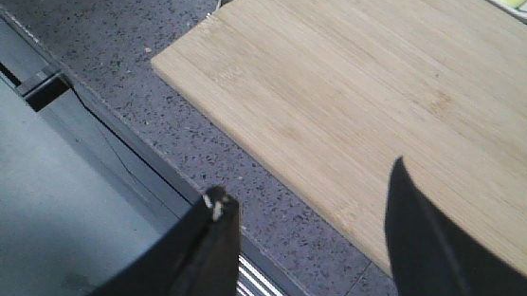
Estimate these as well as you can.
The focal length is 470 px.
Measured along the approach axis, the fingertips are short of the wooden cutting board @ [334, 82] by 23.8 centimetres.
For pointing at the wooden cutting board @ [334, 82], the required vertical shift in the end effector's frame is down.
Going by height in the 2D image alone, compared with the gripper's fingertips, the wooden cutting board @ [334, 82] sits higher.
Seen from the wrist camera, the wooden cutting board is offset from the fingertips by 2.1 centimetres to the right.
